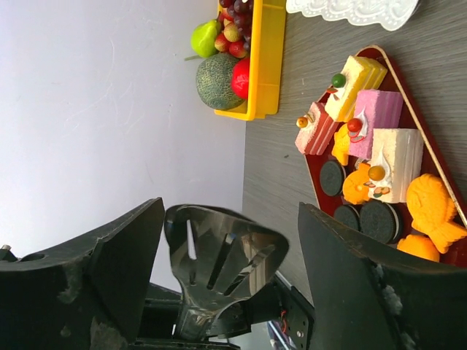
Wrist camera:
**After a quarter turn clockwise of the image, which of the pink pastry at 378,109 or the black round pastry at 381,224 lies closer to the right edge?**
The pink pastry.

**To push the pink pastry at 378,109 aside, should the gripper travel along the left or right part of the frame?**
Right.

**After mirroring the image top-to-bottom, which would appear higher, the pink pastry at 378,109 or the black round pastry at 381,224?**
The black round pastry.

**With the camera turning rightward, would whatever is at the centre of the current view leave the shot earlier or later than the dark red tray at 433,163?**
Earlier.

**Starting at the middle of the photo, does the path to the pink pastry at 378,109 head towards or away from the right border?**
Towards.

